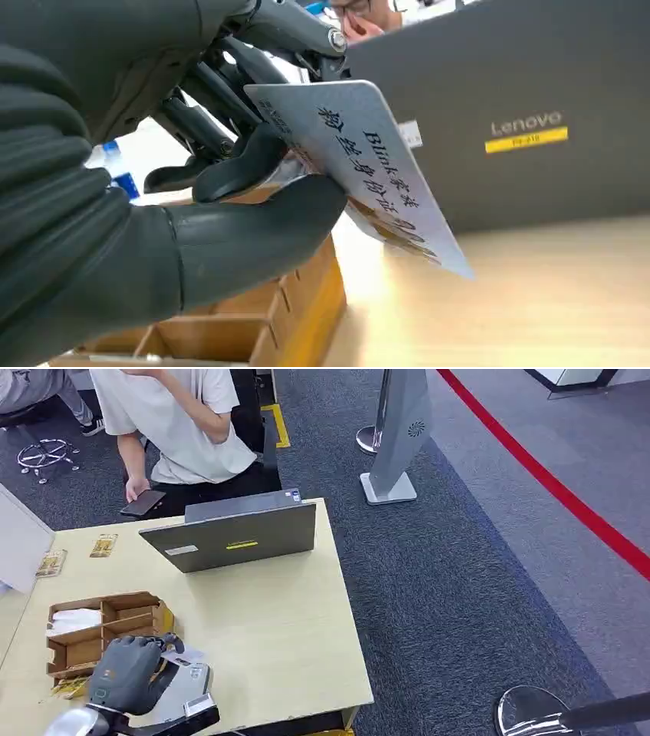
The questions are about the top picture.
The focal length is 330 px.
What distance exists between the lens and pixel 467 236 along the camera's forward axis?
1.355 ft

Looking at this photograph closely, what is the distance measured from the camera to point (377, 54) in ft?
1.03
